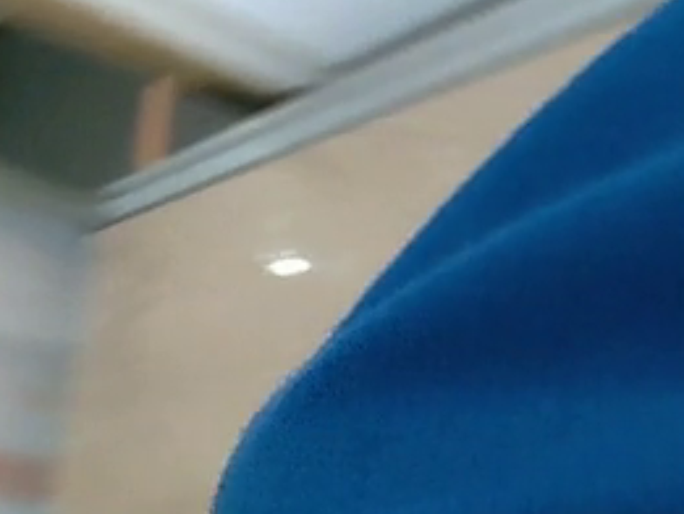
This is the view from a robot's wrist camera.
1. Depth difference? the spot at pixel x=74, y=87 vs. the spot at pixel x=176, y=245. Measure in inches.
91.3 inches
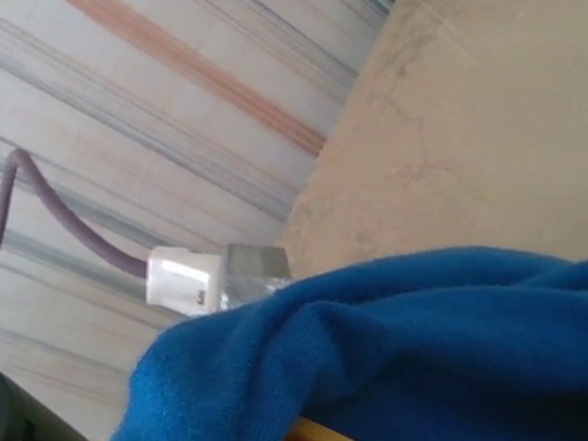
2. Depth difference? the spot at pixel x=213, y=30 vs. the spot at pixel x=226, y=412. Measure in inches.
26.9 inches
